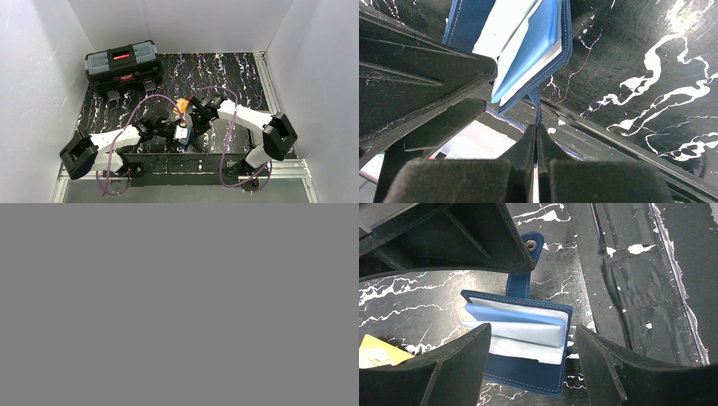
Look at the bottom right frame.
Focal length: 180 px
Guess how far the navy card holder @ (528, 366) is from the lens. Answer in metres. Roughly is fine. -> roughly 0.16 m
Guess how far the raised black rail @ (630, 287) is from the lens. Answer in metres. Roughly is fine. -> roughly 0.21 m
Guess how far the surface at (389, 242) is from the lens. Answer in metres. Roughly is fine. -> roughly 0.08 m
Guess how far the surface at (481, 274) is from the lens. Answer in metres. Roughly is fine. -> roughly 0.24 m
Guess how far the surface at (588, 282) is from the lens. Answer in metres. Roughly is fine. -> roughly 0.22 m
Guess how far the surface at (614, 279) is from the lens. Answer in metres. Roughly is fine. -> roughly 0.22 m
